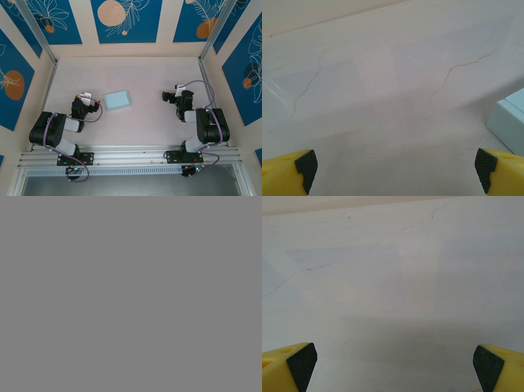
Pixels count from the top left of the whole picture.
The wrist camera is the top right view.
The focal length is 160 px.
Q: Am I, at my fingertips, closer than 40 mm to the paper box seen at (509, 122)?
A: no
